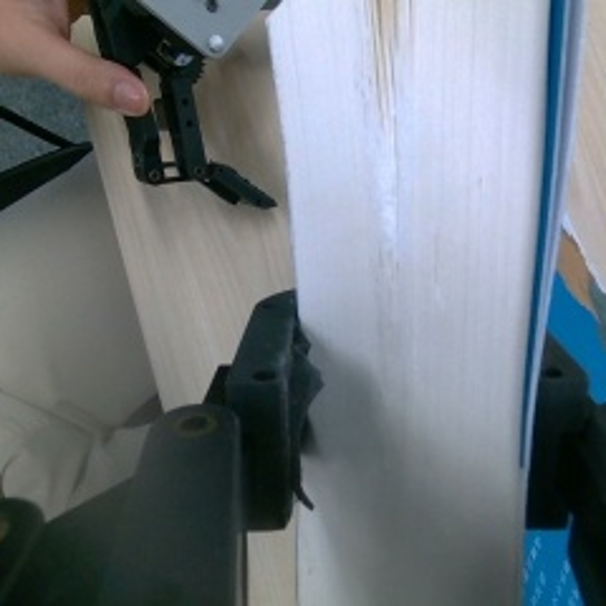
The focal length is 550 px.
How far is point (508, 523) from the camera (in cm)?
8.2
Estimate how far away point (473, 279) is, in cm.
7.7
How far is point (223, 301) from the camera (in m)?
0.316
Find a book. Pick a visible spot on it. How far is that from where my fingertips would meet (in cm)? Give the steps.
Where the fingertips would meet: at (380, 344), depth ≈ 11.2 cm
Book: at (410, 253), depth ≈ 8.0 cm
Ahead = object depth - fingertip depth = 8.0 - 11.2 = -3.2 cm
Right of the fingertips ≈ 0.2 cm
Down from the fingertips ≈ -1.6 cm
Distance = √(ahead² + right² + down²) = √((-3.2)² + 0.2² + (-1.6)²) = 3.6 cm
